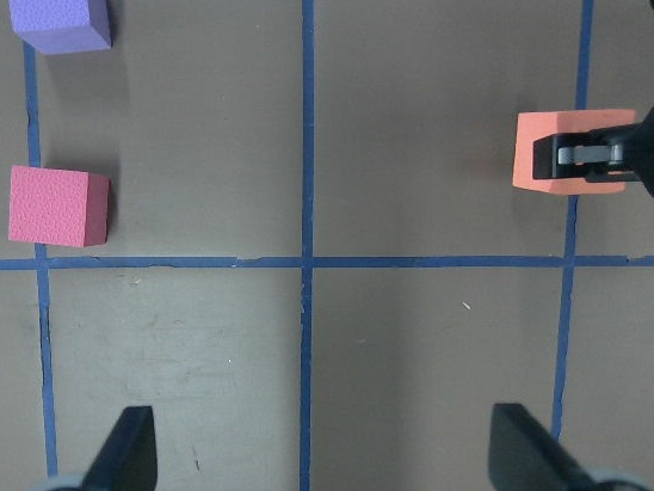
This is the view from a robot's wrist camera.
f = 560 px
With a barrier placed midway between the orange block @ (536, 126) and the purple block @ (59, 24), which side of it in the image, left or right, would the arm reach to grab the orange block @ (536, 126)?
right
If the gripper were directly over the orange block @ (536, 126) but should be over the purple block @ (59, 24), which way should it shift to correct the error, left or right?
left
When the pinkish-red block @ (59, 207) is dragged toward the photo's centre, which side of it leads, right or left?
right
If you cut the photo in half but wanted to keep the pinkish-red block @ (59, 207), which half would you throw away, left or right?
right
